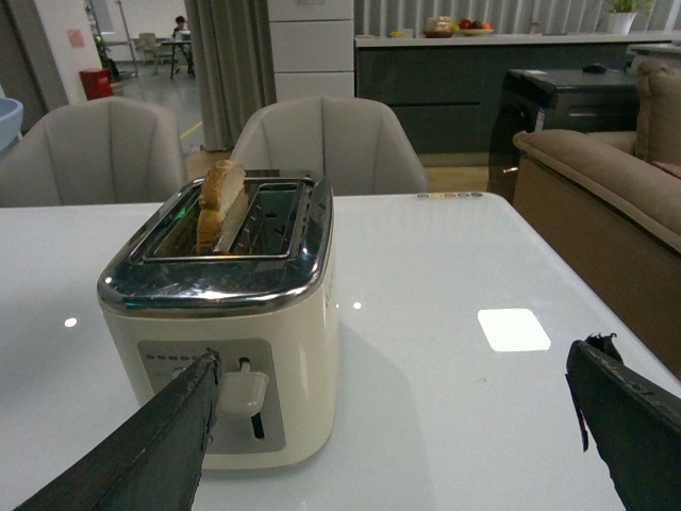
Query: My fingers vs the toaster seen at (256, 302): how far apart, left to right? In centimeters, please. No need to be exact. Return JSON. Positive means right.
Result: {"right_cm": -6}
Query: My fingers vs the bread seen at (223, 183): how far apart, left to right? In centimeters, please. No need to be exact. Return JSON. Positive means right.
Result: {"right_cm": -10}
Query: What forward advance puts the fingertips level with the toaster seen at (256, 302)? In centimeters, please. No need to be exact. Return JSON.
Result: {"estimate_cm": 13}
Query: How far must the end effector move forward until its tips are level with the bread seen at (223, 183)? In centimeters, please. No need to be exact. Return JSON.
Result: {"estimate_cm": 24}
